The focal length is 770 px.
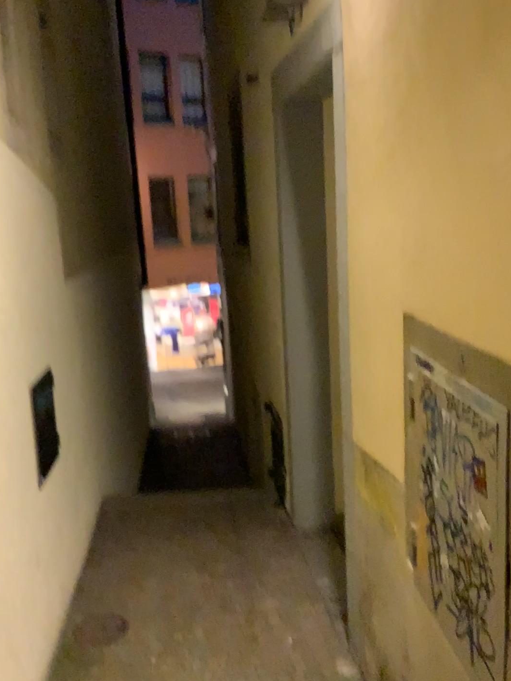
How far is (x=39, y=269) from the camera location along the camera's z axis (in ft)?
13.2

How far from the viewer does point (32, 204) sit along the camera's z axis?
3.88m

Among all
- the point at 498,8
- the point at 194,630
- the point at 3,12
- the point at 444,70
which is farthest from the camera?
the point at 194,630

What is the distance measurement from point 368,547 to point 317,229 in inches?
83.8

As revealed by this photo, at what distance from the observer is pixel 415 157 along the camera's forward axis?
2.08 m

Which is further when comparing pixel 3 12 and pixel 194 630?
pixel 194 630

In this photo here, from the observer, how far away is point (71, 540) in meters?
4.36

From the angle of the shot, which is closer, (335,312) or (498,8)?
(498,8)

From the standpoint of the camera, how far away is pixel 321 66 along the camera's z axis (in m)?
3.79

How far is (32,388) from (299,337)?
168cm

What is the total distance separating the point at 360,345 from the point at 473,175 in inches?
50.8

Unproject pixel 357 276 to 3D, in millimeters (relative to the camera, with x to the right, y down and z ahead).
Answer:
(382, -239, 2921)

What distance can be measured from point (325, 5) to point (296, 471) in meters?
2.59

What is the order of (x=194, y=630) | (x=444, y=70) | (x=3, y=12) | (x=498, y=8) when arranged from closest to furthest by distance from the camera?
1. (x=498, y=8)
2. (x=444, y=70)
3. (x=3, y=12)
4. (x=194, y=630)

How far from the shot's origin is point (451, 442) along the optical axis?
6.11ft

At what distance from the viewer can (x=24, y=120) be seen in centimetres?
378

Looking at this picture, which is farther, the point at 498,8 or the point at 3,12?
the point at 3,12

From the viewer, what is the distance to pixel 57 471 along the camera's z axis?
4.19m

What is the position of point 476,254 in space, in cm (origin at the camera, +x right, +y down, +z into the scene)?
(46, -18, 162)

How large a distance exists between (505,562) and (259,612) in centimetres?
268

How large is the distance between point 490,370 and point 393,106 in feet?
3.21

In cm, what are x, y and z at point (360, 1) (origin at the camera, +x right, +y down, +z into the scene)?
(34, -110, 257)

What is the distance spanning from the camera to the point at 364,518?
3.06 meters
